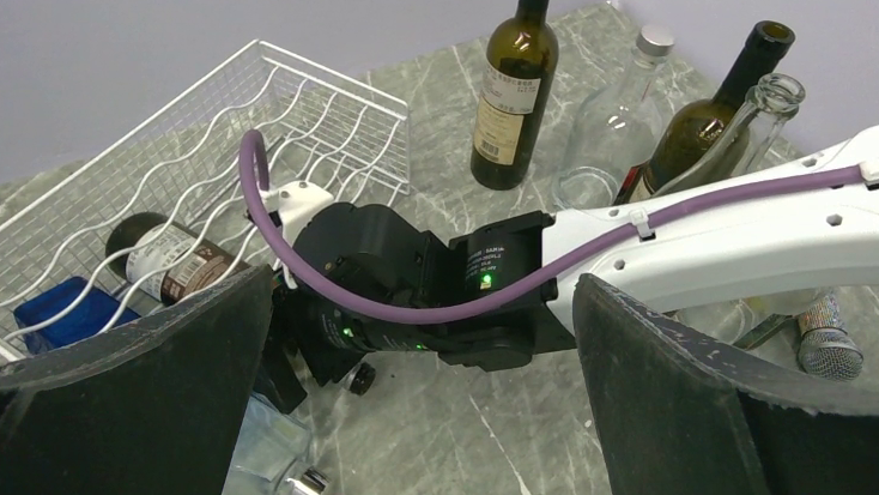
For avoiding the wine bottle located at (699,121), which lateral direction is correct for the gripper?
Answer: Left.
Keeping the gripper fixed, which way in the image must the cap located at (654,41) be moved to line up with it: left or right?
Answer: Left.
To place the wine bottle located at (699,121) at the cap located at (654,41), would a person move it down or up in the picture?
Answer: Up.
